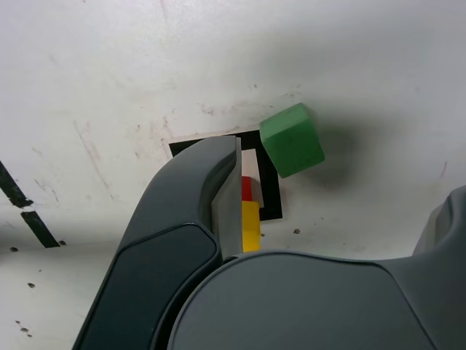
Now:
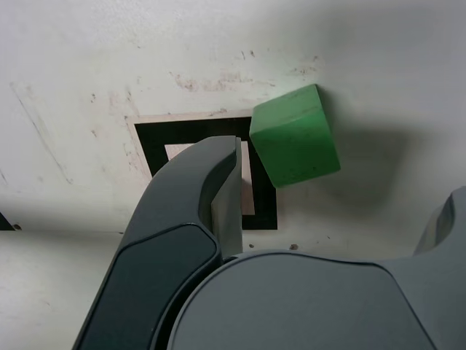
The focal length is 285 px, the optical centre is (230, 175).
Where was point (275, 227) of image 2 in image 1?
[281, 216]
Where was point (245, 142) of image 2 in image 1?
[253, 149]
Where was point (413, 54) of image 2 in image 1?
[364, 77]
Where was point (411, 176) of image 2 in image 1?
[378, 162]
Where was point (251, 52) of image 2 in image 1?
[255, 85]
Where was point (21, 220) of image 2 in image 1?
[66, 236]
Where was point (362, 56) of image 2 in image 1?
[331, 81]
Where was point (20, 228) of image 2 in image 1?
[64, 244]
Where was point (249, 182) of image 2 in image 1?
[258, 181]
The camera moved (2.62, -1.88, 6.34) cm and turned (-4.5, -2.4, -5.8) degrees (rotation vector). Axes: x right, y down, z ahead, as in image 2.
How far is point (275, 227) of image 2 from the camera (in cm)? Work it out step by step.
Same point in image 1: (281, 216)
Lens distortion: small
Without the rotation = (281, 216) rotated by (4.5, 2.4, 5.8) degrees = (290, 199)
Shift in y = 199 − 227 = -28 px
Pixels from centre = 199 − 175 = 24 px
Depth = (focal length × move down − pixels from centre × move ahead) / shift = (285 × (-1.88) − 24 × 6.34) / (-28) = (-535.8 − 152.16) / (-28) = -687.96 / (-28) = 24.6 cm
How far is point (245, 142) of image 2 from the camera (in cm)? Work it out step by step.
Same point in image 1: (253, 149)
Lens distortion: small
Without the rotation = (253, 149) rotated by (4.5, 2.4, 5.8) degrees = (269, 129)
Shift in x = 269 − 245 = 24 px
Pixels from centre = 269 − 230 = 39 px
Depth = (focal length × move right − pixels from centre × move ahead) / shift = (285 × 2.62 − 39 × 6.34) / 24 = (746.7 − 247.26) / 24 = 499.44 / 24 = 20.8 cm
